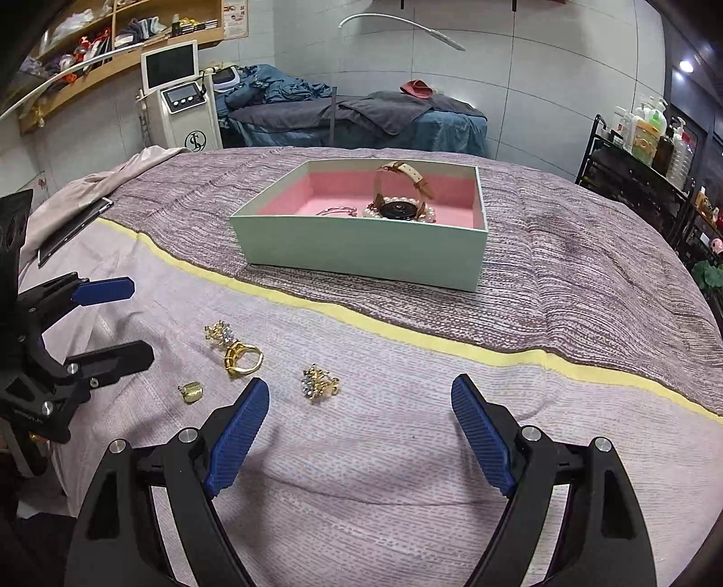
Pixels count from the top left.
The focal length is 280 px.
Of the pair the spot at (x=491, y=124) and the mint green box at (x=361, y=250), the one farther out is the spot at (x=491, y=124).
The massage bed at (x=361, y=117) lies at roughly seventy-six centimetres from the camera.
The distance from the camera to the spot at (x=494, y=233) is twenty-three centimetres.
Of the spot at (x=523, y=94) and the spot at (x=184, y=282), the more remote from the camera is the spot at (x=523, y=94).
